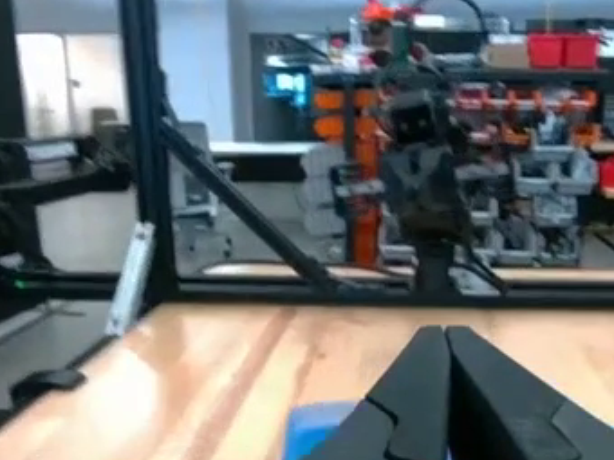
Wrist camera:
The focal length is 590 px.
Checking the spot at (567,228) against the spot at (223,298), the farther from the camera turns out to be the spot at (567,228).
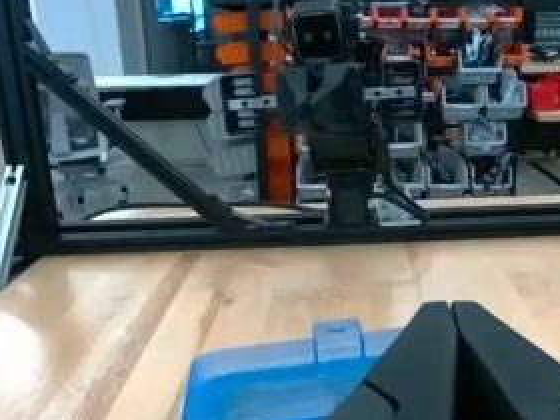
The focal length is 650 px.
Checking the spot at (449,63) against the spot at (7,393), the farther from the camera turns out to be the spot at (449,63).
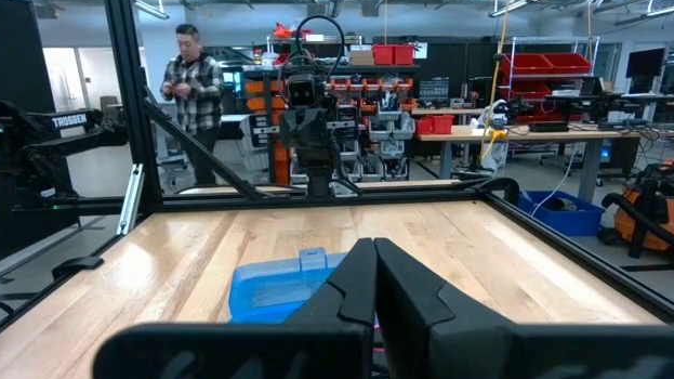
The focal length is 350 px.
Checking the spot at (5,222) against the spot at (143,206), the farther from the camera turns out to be the spot at (5,222).
